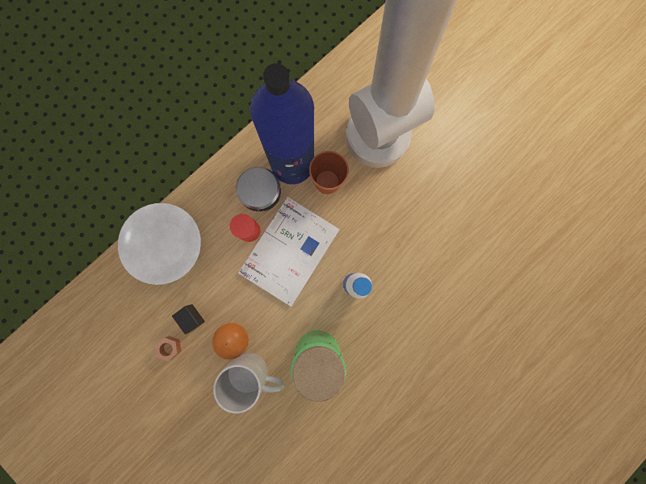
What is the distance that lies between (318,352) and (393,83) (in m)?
0.403

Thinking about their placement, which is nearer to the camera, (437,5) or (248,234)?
(437,5)

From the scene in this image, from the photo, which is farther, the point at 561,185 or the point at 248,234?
the point at 561,185

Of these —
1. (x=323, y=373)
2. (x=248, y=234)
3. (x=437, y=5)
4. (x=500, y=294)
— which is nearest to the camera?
(x=437, y=5)

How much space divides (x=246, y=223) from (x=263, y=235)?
64 millimetres

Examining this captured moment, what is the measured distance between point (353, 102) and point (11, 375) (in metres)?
0.807

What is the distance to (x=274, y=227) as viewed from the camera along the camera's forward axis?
676mm

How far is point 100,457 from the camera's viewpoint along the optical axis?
63.6cm

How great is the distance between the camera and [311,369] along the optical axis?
0.519m

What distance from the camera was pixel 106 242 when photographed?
1.442m

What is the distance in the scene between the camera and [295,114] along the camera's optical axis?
1.438 ft

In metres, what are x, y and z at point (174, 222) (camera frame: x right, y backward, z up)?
(-0.293, -0.674, 0.039)

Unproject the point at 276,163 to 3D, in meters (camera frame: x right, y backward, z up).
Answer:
(-0.078, -0.576, 0.133)

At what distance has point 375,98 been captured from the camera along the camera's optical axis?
0.524 meters

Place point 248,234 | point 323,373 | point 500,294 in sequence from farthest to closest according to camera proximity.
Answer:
point 500,294, point 248,234, point 323,373

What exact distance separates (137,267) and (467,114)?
73.7cm

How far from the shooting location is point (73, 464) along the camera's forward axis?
633mm

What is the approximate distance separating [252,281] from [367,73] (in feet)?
1.631

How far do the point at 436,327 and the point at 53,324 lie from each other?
0.743 m

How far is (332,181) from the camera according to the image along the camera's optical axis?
694 mm

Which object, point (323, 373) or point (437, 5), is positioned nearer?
point (437, 5)

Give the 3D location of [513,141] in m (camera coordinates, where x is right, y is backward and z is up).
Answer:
(0.402, -0.718, 0.212)

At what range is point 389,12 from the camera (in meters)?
0.379
